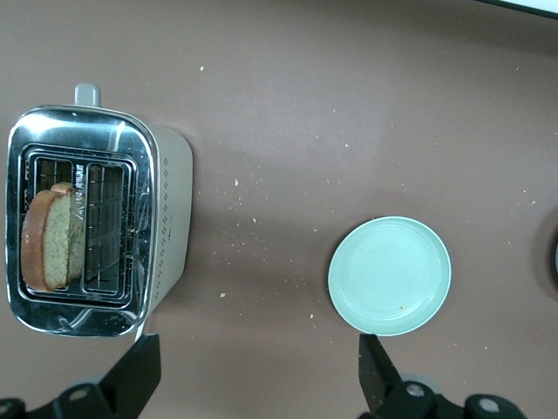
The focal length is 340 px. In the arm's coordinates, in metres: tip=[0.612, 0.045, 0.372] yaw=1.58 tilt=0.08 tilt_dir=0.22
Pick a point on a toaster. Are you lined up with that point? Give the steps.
Toaster: at (126, 166)
Going straight down, the gripper lands at: (271, 213)
Error right in the picture ≈ -0.142 m
Error up in the picture ≈ 0.081 m
Picture right, in the arm's axes = (cos(yaw), sin(yaw)) = (cos(1.58), sin(1.58)) = (-0.009, 1.000)
Picture up, in the arm's axes = (-sin(yaw), cos(yaw)) = (-1.000, -0.009)
Move = error right × picture right + error up × picture up = -0.142 × (-0.009, 1.000) + 0.081 × (-1.000, -0.009) = (-0.080, -0.143) m
Goal = tip + move = (0.612, 0.045) + (-0.080, -0.143) = (0.532, -0.098) m
Length of the move = √((-0.080)² + (-0.143)²) = 0.164 m
Lined up (within 0.02 m)? 0.164 ≥ 0.02, so no
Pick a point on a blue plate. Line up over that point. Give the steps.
Blue plate: at (390, 268)
Going straight down, the gripper lands at: (271, 213)
Error right in the picture ≈ 0.192 m
Error up in the picture ≈ -0.095 m
Picture right, in the arm's axes = (cos(yaw), sin(yaw)) = (cos(1.58), sin(1.58)) = (-0.009, 1.000)
Picture up, in the arm's axes = (-sin(yaw), cos(yaw)) = (-1.000, -0.009)
Move = error right × picture right + error up × picture up = 0.192 × (-0.009, 1.000) + (-0.095) × (-1.000, -0.009) = (0.093, 0.193) m
Goal = tip + move = (0.612, 0.045) + (0.093, 0.193) = (0.705, 0.238) m
Length of the move = √(0.093² + 0.193²) = 0.214 m
Lined up before the move (within 0.02 m)? 0.214 ≥ 0.02, so no
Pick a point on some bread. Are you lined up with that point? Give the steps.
Bread: at (51, 264)
Going straight down, the gripper lands at: (271, 213)
Error right in the picture ≈ -0.207 m
Error up in the picture ≈ -0.009 m
Picture right, in the arm's axes = (cos(yaw), sin(yaw)) = (cos(1.58), sin(1.58)) = (-0.009, 1.000)
Picture up, in the arm's axes = (-sin(yaw), cos(yaw)) = (-1.000, -0.009)
Move = error right × picture right + error up × picture up = -0.207 × (-0.009, 1.000) + (-0.009) × (-1.000, -0.009) = (0.011, -0.207) m
Goal = tip + move = (0.612, 0.045) + (0.011, -0.207) = (0.623, -0.162) m
Length of the move = √(0.011² + (-0.207)²) = 0.207 m
Lined up (within 0.02 m)? 0.207 ≥ 0.02, so no
